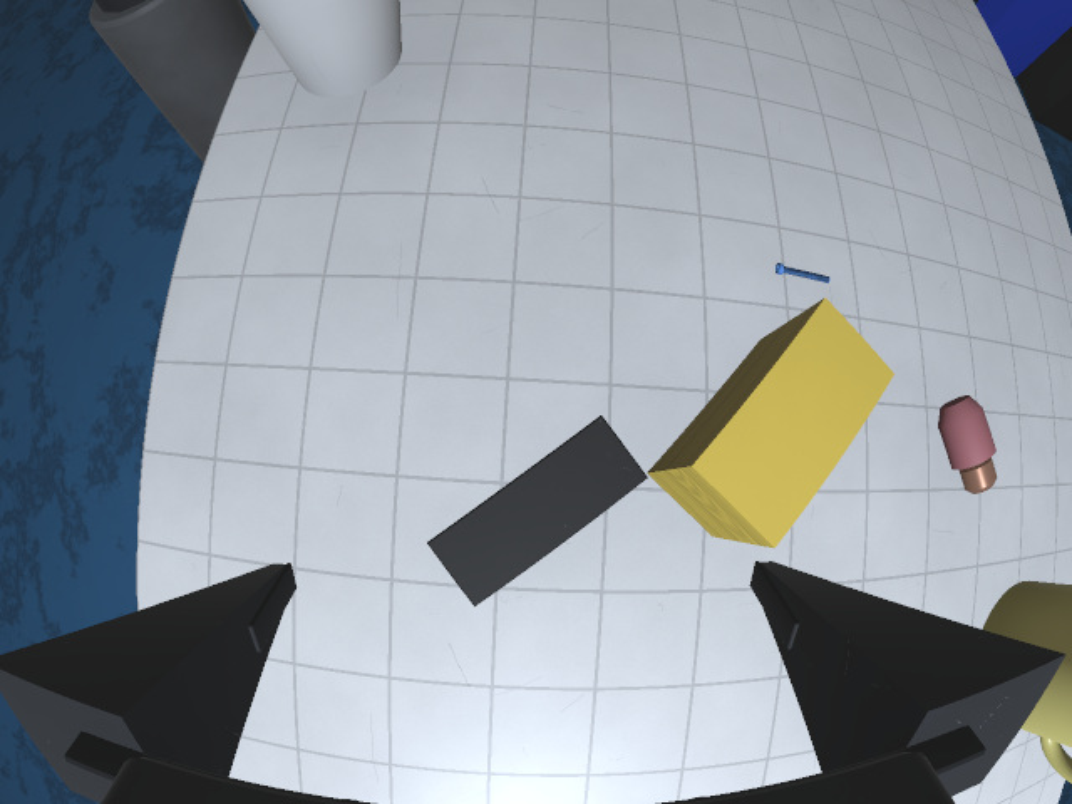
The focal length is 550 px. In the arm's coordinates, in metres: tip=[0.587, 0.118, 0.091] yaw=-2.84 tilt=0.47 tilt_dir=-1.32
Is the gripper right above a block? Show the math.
Block: at (538, 511)
Spot straight below the gripper: (518, 551)
Gap right in the picture ≈ 0.006 m
Gap up in the picture ≈ 0.013 m
Picture right, in the arm's axes = (cos(yaw), sin(yaw)) = (cos(-2.84), sin(-2.84)) = (-0.955, -0.297)
Picture up, in the arm's axes = (-sin(yaw), cos(yaw)) = (0.297, -0.955)
Move = gap right × picture right + gap up × picture up = 0.006 × (-0.955, -0.297) + 0.013 × (0.297, -0.955) = (-0.002, -0.014) m
New position = tip + move = (0.587, 0.118) + (-0.002, -0.014) = (0.585, 0.104) m
Distance to move = √((-0.002)² + (-0.014)²) = 0.014 m
Lined up (within 0.02 m)? 0.014 < 0.02, so yes
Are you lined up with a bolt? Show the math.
Bolt: at (801, 273)
Spot straight below the gripper: (518, 551)
Gap right in the picture ≈ 0.113 m
Gap up in the picture ≈ 0.102 m
Picture right, in the arm's axes = (cos(yaw), sin(yaw)) = (cos(-2.84), sin(-2.84)) = (-0.955, -0.297)
Picture up, in the arm's axes = (-sin(yaw), cos(yaw)) = (0.297, -0.955)
Move = gap right × picture right + gap up × picture up = 0.113 × (-0.955, -0.297) + 0.102 × (0.297, -0.955) = (-0.078, -0.131) m
New position = tip + move = (0.587, 0.118) + (-0.078, -0.131) = (0.509, -0.013) m
Distance to move = √((-0.078)² + (-0.131)²) = 0.152 m
Lined up (within 0.02 m)? 0.152 ≥ 0.02, so no
